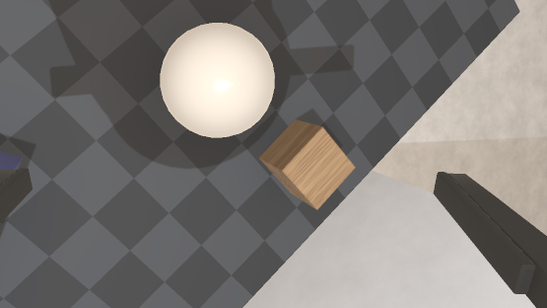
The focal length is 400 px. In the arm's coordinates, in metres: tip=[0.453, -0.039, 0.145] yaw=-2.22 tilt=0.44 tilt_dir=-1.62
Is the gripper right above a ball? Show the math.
Ball: at (217, 80)
Spot straight below the gripper: (155, 118)
Error right in the image ~ 0.017 m
Error up in the image ~ 0.023 m
Image right, in the arm's axes = (cos(yaw), sin(yaw)) = (cos(-2.22), sin(-2.22)) = (-0.605, -0.797)
Image up, in the arm's axes = (-sin(yaw), cos(yaw)) = (0.797, -0.605)
Move = error right * image right + error up * image up = 0.017 * (-0.605, -0.797) + 0.023 * (0.797, -0.605) = (0.008, -0.027) m
Target = tip + move = (0.453, -0.039) + (0.008, -0.027) = (0.461, -0.066) m
Distance to move = sqrt(0.008**2 + (-0.027)**2) = 0.028 m
Lined up (within 0.02 m)? 0.028 >= 0.02, so no
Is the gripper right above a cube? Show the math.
Cube: at (307, 162)
Spot straight below the gripper: (155, 118)
Error right in the image ~ 0.076 m
Error up in the image ~ -0.023 m
Image right, in the arm's axes = (cos(yaw), sin(yaw)) = (cos(-2.22), sin(-2.22)) = (-0.605, -0.797)
Image up, in the arm's axes = (-sin(yaw), cos(yaw)) = (0.797, -0.605)
Move = error right * image right + error up * image up = 0.076 * (-0.605, -0.797) + (-0.023) * (0.797, -0.605) = (-0.064, -0.047) m
Target = tip + move = (0.453, -0.039) + (-0.064, -0.047) = (0.389, -0.086) m
Distance to move = sqrt((-0.064)**2 + (-0.047)**2) = 0.079 m
Lined up (within 0.02 m)? 0.079 >= 0.02, so no
